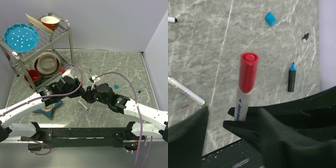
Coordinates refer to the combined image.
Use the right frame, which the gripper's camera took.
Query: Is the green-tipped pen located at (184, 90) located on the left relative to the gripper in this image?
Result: yes
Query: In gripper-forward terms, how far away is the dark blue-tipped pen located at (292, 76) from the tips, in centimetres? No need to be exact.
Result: 28 cm
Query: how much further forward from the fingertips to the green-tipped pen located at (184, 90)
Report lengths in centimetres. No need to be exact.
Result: 12 cm
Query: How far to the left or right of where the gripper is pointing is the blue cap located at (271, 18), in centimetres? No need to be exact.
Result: right by 9 cm
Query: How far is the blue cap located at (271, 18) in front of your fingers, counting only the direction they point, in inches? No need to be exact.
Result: 14 in
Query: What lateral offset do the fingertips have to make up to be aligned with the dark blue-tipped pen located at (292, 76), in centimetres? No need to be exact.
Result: right by 18 cm
